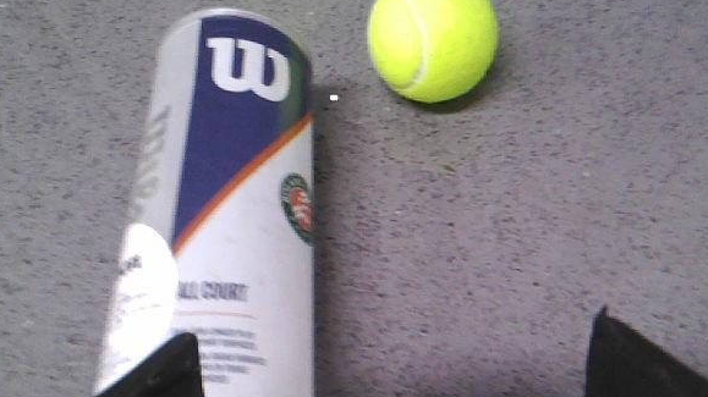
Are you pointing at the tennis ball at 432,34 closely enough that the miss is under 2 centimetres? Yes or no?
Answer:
no
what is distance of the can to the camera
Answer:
approximately 20.4 centimetres
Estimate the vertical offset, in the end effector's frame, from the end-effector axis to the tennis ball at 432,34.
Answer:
4.8 centimetres up
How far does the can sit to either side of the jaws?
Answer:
6.0 centimetres left
